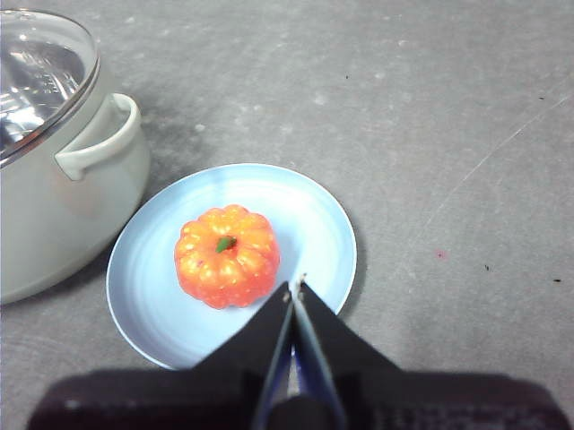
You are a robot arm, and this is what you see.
1. Depth to point (33, 264), please. I need it in centimetres. No need to be exact.
29 cm, roughly.
2. Tell me which of point (277, 381) and point (2, 104) is more distant from the lens.
I'd go with point (2, 104).
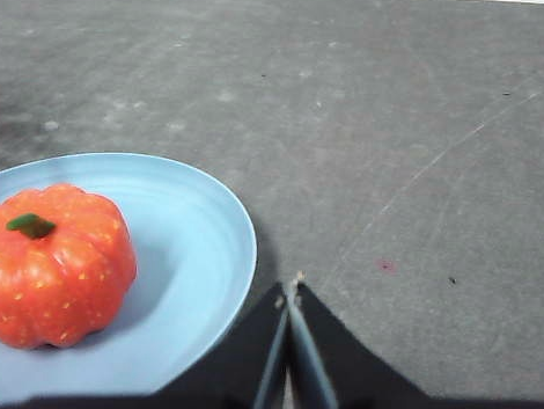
3. Depth to point (388, 182), please. I need it in centimetres. No need to be exact.
36 cm, roughly.
4. Tell me which of point (425, 27) and point (222, 357) is more distant from the lens.
I'd go with point (425, 27).
